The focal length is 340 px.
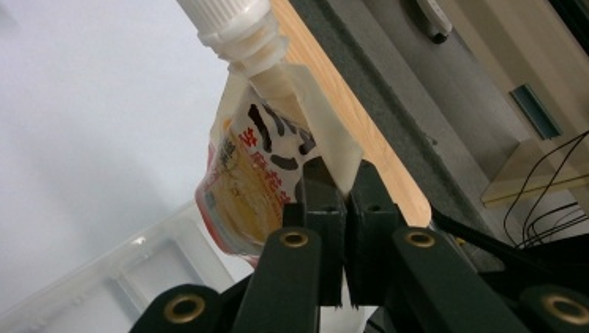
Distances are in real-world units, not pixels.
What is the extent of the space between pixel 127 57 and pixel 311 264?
0.33m

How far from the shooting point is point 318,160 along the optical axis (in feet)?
0.34

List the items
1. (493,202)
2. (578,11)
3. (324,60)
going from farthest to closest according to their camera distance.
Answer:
(493,202) → (578,11) → (324,60)

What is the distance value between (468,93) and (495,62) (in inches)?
20.69

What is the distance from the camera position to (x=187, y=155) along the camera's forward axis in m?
0.32

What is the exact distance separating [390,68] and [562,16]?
0.77 m

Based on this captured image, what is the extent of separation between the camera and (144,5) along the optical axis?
1.145ft

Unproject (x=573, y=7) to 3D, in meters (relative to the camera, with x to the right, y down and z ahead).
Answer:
(0.601, -0.343, 0.708)

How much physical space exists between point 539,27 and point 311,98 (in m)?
1.28

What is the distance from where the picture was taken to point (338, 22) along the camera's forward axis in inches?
56.27

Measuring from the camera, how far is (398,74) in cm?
148.4

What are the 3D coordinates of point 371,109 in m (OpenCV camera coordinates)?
(0.306, -0.224, 1.340)

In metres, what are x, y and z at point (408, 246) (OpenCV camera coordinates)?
(0.022, 0.016, 0.067)

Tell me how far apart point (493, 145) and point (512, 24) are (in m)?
0.70

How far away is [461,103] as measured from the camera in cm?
162.8

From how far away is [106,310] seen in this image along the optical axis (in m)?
0.25

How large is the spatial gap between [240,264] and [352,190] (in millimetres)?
239

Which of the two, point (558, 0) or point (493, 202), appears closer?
point (558, 0)

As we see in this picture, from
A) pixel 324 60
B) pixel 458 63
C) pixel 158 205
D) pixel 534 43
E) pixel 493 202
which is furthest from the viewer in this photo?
pixel 458 63

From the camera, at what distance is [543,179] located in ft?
4.05

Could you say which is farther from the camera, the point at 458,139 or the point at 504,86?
the point at 458,139

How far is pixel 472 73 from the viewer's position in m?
1.76
